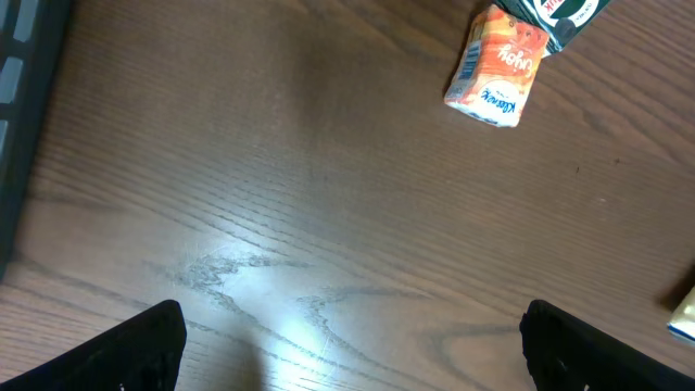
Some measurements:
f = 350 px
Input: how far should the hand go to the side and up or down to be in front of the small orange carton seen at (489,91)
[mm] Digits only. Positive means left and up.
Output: [-100, +29]
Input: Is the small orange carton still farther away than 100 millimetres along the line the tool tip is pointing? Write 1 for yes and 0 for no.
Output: 1
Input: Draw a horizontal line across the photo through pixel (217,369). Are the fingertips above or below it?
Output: above
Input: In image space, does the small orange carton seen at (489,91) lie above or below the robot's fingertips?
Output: above
